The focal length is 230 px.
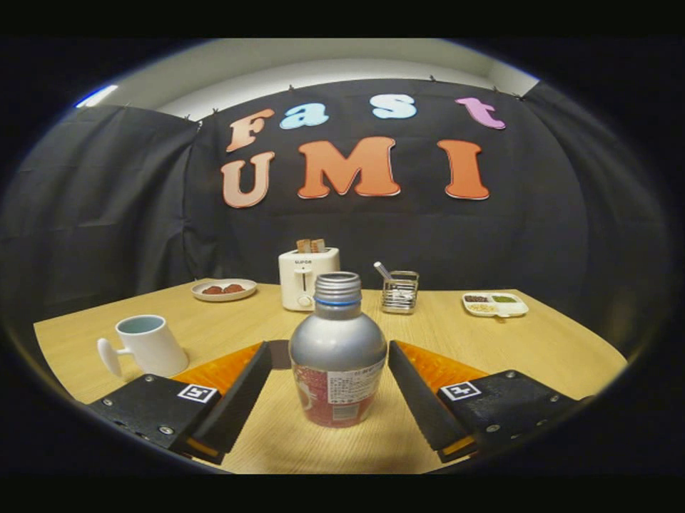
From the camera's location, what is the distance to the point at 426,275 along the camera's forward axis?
31.65 inches

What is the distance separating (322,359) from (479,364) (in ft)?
0.90

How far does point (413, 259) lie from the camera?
80.4cm

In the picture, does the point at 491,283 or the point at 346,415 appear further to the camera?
the point at 491,283

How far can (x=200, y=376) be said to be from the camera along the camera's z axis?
8.7 cm

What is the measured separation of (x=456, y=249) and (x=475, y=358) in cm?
56.1

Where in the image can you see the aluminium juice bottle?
(337,356)

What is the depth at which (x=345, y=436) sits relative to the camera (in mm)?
150

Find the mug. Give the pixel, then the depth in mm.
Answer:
(149, 344), 187 mm

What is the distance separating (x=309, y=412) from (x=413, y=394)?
4.64 inches

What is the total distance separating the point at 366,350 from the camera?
137mm

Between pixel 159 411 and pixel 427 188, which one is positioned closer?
pixel 159 411

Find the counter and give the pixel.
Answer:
[524,342]

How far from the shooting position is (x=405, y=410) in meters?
0.18

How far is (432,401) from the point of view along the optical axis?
0.07 m

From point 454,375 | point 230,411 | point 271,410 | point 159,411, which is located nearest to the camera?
point 159,411

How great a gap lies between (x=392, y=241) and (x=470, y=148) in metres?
0.52

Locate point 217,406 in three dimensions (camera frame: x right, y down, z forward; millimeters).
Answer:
(-49, 69, 64)

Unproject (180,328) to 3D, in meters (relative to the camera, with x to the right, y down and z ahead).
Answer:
(-0.335, 0.170, 0.381)

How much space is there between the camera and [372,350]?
13.9cm
